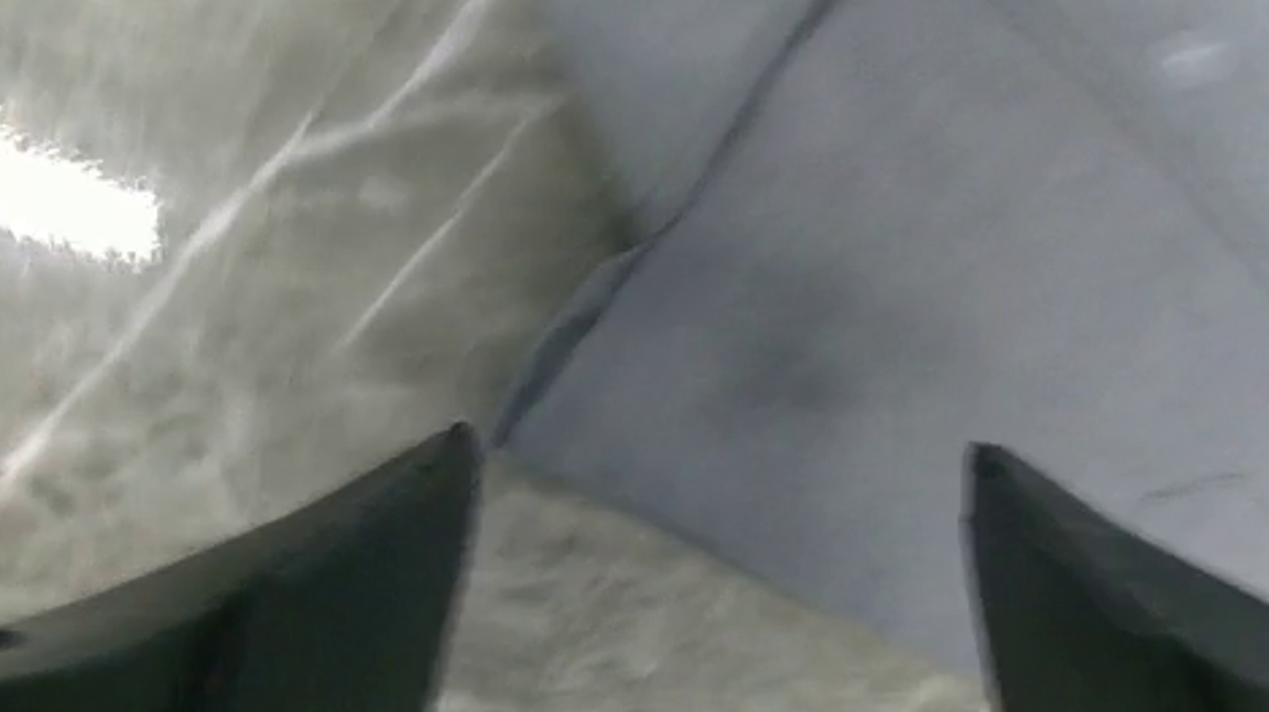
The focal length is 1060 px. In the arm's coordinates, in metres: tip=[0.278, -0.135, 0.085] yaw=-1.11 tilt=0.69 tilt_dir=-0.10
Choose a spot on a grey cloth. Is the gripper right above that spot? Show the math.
Grey cloth: at (1170, 180)
Where the gripper would land: (610, 343)
Error right in the picture: about 0.113 m
Error up in the picture: about 0.027 m
Picture right, in the arm's axes = (cos(yaw), sin(yaw)) = (cos(-1.11), sin(-1.11)) = (0.445, -0.896)
Picture up, in the arm's axes = (-sin(yaw), cos(yaw)) = (0.896, 0.445)
Move = error right * picture right + error up * picture up = 0.113 * (0.445, -0.896) + 0.027 * (0.896, 0.445) = (0.074, -0.089) m
Goal = tip + move = (0.278, -0.135) + (0.074, -0.089) = (0.352, -0.224) m
Length of the move = sqrt(0.074^2 + (-0.089)^2) = 0.116 m
Lined up (within 0.02 m)? 0.116 >= 0.02, so no
